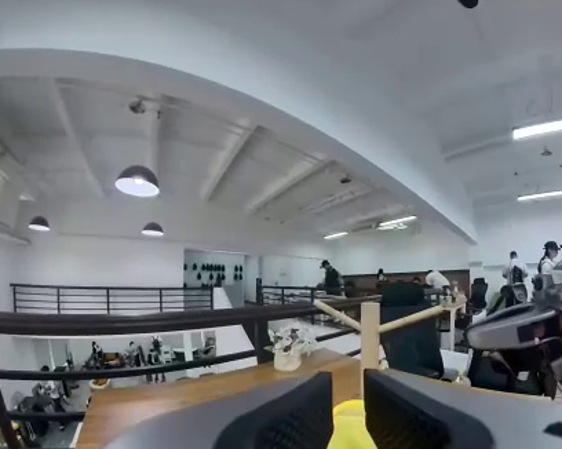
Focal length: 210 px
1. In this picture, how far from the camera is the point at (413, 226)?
Approximately 531.3 cm.
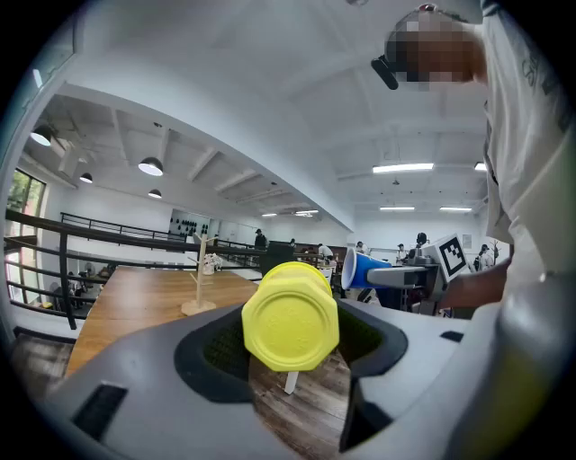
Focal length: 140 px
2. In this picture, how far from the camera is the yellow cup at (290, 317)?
Approximately 7.8 cm.
